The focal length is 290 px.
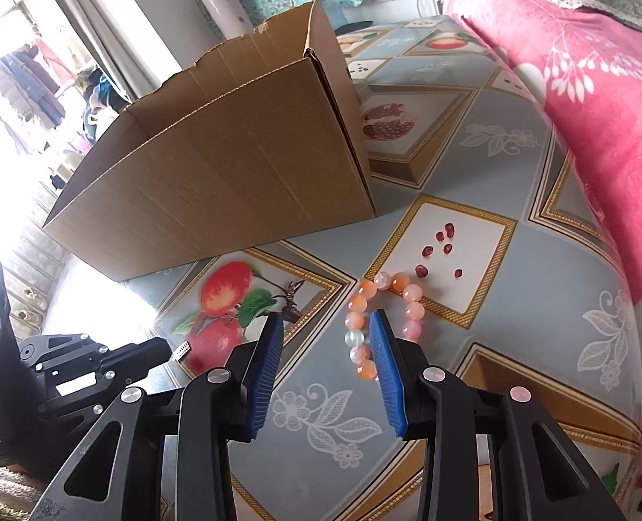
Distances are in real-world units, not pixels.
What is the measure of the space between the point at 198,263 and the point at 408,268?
0.175 metres

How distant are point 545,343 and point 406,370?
8.8 centimetres

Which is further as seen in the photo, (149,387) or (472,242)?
(149,387)

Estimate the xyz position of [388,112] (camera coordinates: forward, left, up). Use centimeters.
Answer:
(24.1, -6.2, 13.6)

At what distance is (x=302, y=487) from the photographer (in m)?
0.123

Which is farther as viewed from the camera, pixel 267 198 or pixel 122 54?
pixel 122 54

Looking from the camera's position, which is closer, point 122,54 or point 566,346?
point 566,346

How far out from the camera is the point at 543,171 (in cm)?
15.0

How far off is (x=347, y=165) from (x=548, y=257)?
0.411 ft

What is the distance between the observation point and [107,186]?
151 mm

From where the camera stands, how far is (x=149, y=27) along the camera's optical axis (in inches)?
39.75

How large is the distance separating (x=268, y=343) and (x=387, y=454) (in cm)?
8.6

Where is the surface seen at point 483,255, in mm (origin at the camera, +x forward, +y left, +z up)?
(147, -91, 2)

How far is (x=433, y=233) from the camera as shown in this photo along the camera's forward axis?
6.62 inches

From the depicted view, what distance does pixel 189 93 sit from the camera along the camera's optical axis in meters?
0.301

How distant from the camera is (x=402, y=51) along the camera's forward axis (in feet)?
1.004

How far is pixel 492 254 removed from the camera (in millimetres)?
144
